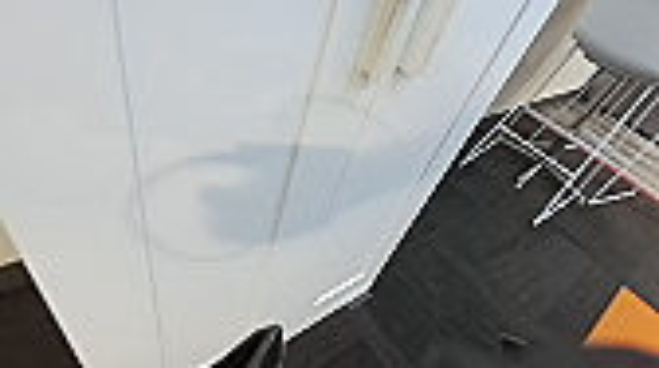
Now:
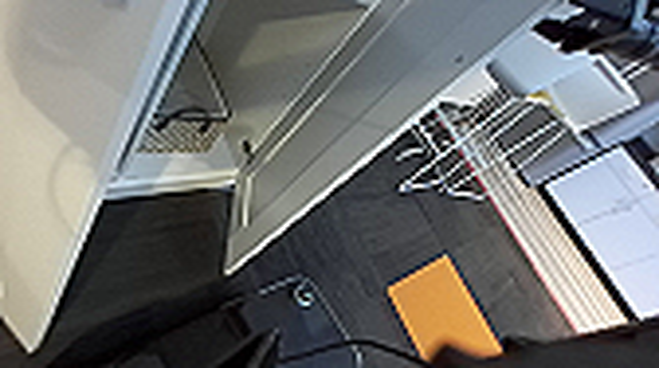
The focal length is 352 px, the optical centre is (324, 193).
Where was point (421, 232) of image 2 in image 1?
[582, 268]
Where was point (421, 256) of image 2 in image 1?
[596, 300]
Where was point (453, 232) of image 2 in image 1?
[618, 254]
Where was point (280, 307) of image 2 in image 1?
out of view
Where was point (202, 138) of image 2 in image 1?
hidden
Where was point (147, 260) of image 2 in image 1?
out of view
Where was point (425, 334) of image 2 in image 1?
out of view
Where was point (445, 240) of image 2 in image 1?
[614, 268]
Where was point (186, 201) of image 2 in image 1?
[332, 327]
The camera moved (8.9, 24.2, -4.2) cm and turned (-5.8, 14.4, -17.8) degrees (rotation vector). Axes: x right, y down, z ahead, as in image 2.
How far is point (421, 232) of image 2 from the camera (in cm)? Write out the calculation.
Same point in image 1: (582, 268)
Lens distortion: small
With the camera's turn undone = (582, 268) rotated by (5.8, -14.4, 17.8) degrees = (438, 277)
Disparity in y = 277 − 232 = 45 px
Pixels from centre = 277 − 193 = 84 px
Depth = (focal length × move down − pixels from centre × move ahead) / disparity = (352 × 24.2 − 84 × (-4.2)) / 45 = (8518.4 − (-352.8)) / 45 = 8871.2 / 45 = 197.1 cm
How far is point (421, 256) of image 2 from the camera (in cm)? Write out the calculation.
Same point in image 1: (596, 300)
Lens distortion: small
With the camera's turn undone = (596, 300) rotated by (5.8, -14.4, 17.8) degrees = (439, 305)
Disparity in y = 305 − 256 = 49 px
Pixels from centre = 305 − 193 = 112 px
Depth = (focal length × move down − pixels from centre × move ahead) / disparity = (352 × 24.2 − 112 × (-4.2)) / 49 = (8518.4 − (-470.4)) / 49 = 8988.8 / 49 = 183.4 cm
